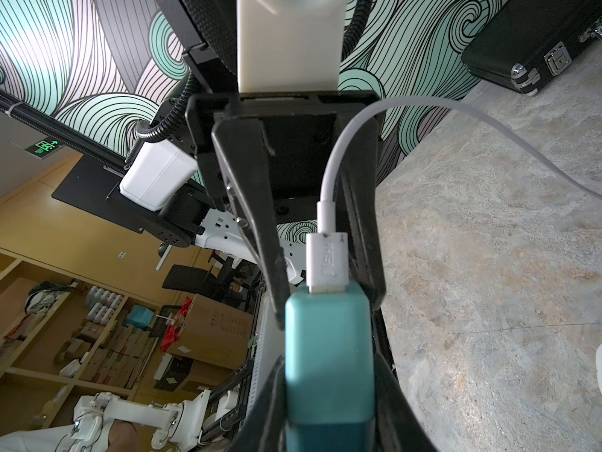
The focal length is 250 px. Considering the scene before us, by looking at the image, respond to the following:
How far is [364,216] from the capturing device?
9.9 cm

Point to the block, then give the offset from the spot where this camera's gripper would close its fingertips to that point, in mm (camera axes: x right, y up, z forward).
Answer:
(326, 352), offset (-3, 16, -23)

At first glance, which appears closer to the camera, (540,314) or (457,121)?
(540,314)

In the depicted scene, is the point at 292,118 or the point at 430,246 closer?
the point at 292,118

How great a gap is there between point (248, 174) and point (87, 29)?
70.3 cm

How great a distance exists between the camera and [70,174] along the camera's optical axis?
775 millimetres

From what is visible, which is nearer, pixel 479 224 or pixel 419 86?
pixel 479 224

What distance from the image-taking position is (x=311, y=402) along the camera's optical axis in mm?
70

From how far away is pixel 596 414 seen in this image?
0.676 ft

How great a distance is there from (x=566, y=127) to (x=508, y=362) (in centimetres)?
32.6

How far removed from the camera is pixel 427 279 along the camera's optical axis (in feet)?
1.382

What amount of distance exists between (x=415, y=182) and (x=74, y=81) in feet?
2.619

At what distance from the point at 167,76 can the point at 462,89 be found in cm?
66.9

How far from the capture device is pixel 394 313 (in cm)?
45.1

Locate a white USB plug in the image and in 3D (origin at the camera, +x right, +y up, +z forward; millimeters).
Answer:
(326,258), at (9, -10, 81)

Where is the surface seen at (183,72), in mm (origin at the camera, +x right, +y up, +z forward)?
(-254, 314, 581)

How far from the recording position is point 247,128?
0.108 meters

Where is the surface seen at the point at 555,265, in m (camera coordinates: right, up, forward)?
(0.309, -0.045, 0.278)

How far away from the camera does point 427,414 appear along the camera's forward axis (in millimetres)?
331
